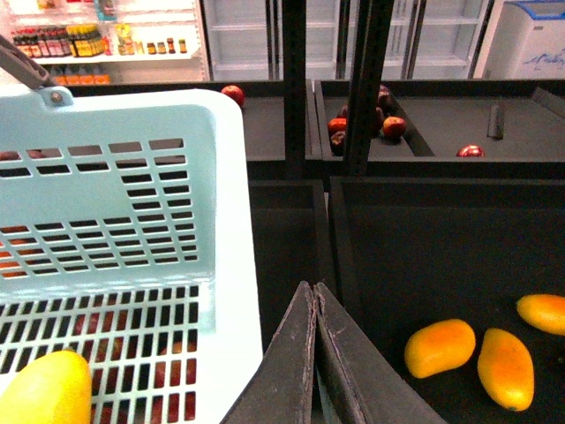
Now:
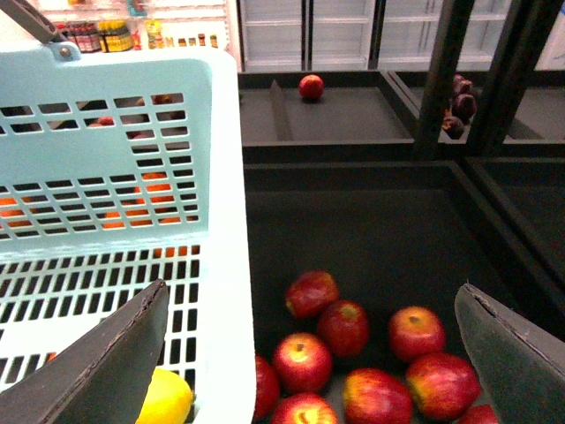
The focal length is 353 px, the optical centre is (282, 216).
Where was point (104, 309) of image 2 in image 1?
[96, 359]
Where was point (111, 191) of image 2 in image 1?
[105, 233]
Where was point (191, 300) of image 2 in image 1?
[189, 349]
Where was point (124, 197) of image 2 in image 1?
[119, 238]
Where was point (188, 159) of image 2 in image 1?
[187, 202]
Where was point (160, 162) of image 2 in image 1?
[157, 205]
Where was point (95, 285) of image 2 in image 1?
[87, 331]
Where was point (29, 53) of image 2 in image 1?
[17, 99]
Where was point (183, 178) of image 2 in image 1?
[181, 221]
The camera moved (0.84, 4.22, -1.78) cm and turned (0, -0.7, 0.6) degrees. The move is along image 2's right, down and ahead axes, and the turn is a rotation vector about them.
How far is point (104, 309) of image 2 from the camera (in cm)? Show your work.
Match in image 1: (96, 359)
Lens distortion: small
Without the rotation = (96, 359) rotated by (0, 0.7, -0.6) degrees = (103, 360)
Parallax in y = 360 − 309 = 51 px
Pixels from centre = 360 − 216 = 144 px
Depth = (focal length × move down − pixels from centre × move ahead) ÷ parallax = (353 × 4.22 − 144 × (-1.78)) ÷ 51 = (1489.66 − (-256.32)) ÷ 51 = 1745.98 ÷ 51 = 34.2 cm
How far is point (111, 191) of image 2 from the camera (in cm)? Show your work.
Match in image 1: (105, 233)
Lens distortion: small
Without the rotation = (105, 233) rotated by (0, 0.7, -0.6) degrees = (111, 235)
Parallax in y = 235 − 191 = 44 px
Pixels from centre = 235 − 216 = 19 px
Depth = (focal length × move down − pixels from centre × move ahead) ÷ parallax = (353 × 4.22 − 19 × (-1.78)) ÷ 44 = (1489.66 − (-33.82)) ÷ 44 = 1523.48 ÷ 44 = 34.6 cm
